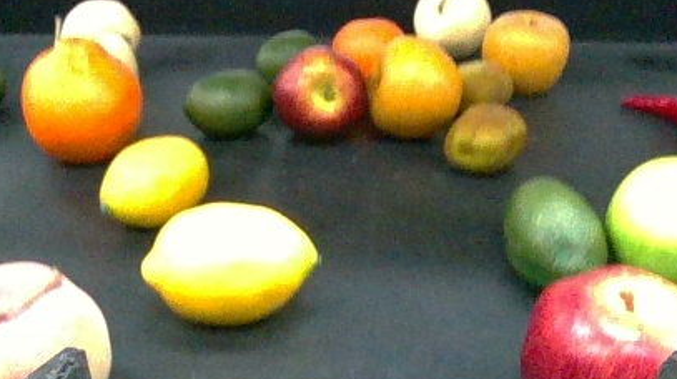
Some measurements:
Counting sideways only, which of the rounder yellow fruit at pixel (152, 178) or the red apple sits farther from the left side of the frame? the red apple
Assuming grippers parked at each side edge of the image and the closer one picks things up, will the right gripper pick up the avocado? yes
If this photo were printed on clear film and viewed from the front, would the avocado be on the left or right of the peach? right
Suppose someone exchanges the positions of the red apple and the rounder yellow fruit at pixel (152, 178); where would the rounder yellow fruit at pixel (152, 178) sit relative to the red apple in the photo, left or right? right
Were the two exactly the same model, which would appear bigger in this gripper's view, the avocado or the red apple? the red apple
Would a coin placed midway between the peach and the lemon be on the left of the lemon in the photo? yes
